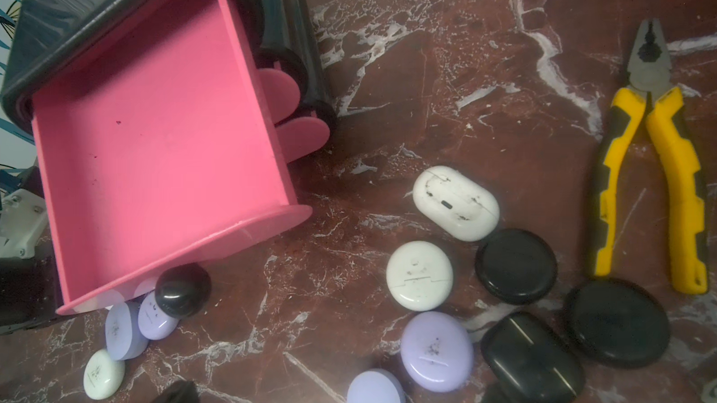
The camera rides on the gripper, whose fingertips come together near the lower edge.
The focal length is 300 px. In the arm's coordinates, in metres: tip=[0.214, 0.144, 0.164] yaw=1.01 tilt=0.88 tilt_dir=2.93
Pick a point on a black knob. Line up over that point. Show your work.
Black knob: pixel (182, 293)
Going straight down, the gripper lands at: (411, 365)
Error right in the image ≈ -0.106 m
Error up in the image ≈ 0.037 m
Image right, in the arm's axes = (cos(yaw), sin(yaw)) = (cos(1.01), sin(1.01)) = (0.532, 0.847)
Image up, in the arm's axes = (-sin(yaw), cos(yaw)) = (-0.847, 0.532)
Move = error right × image right + error up × image up = -0.106 × (0.532, 0.847) + 0.037 × (-0.847, 0.532) = (-0.088, -0.070) m
Target = tip + move = (0.214, 0.144) + (-0.088, -0.070) = (0.126, 0.074) m
Length of the move = √((-0.088)² + (-0.070)²) = 0.112 m
Lined up already (within 0.02 m)? 0.112 ≥ 0.02, so no
